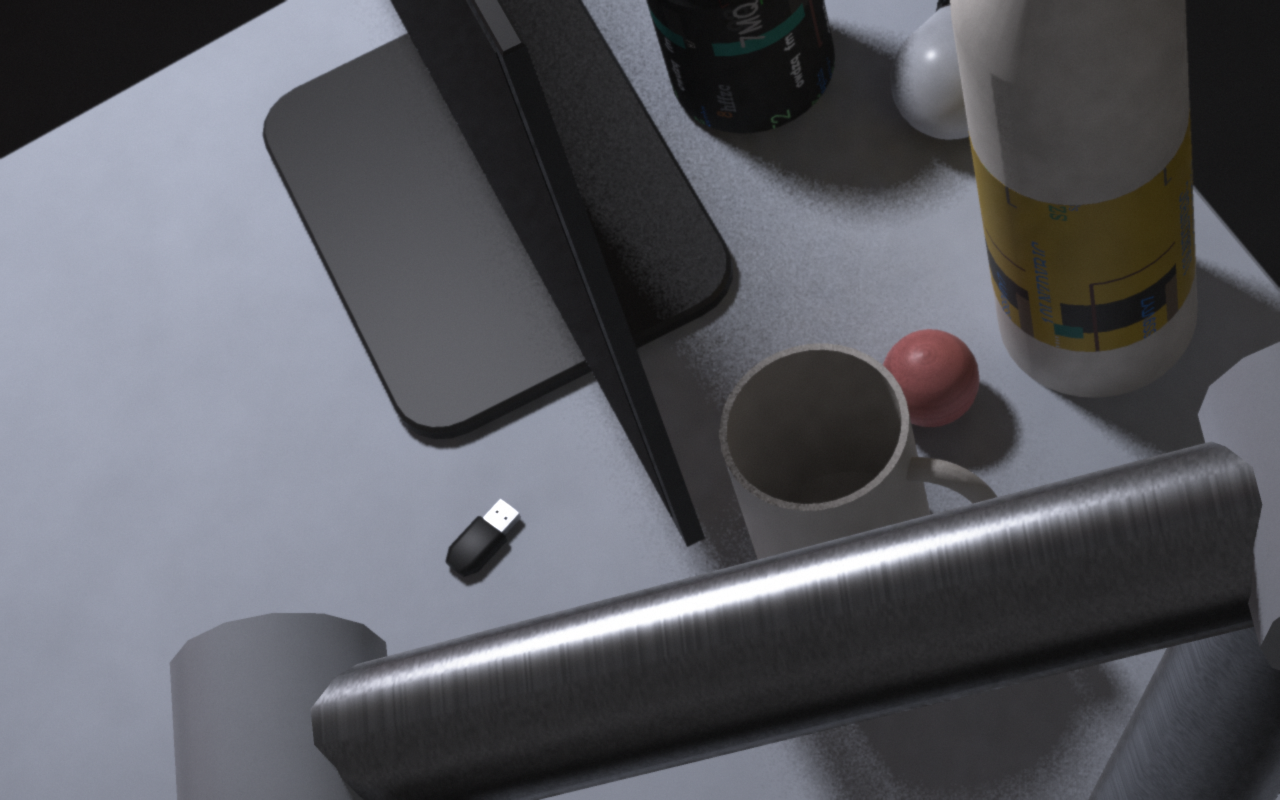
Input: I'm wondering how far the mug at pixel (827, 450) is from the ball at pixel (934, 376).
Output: around 0.06 meters
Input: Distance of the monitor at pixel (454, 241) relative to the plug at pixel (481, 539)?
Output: around 0.16 meters
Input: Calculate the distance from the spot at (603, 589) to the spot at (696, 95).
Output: around 0.24 meters
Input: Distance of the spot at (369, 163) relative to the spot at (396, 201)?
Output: around 0.03 meters
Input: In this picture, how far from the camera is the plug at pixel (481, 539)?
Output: around 1.31 meters
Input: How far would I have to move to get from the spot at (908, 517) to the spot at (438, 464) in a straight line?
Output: around 0.24 meters
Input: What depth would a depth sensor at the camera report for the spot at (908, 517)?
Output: around 1.21 meters
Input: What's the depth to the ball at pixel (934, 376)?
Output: around 1.27 meters
